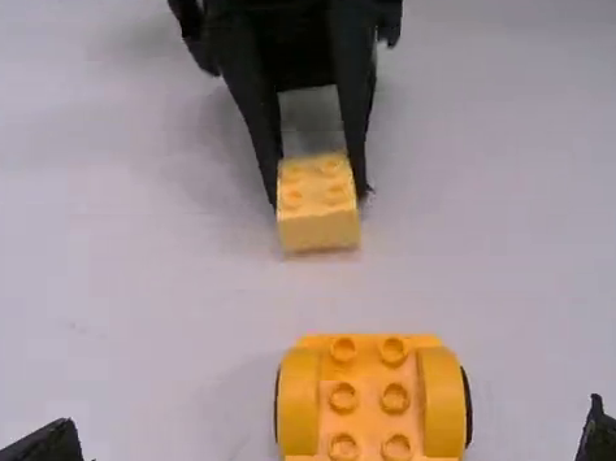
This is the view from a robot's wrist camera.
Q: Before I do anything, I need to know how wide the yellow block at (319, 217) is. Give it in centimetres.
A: The width of the yellow block at (319, 217) is 3.2 centimeters.
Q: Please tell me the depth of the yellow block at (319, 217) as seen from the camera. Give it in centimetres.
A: The yellow block at (319, 217) sits 20.5 centimeters from the camera.
